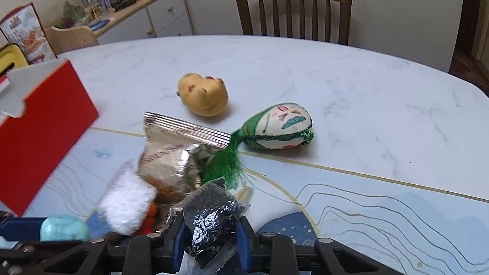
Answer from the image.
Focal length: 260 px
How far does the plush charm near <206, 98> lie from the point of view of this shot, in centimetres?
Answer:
28.8
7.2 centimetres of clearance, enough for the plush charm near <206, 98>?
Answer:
yes
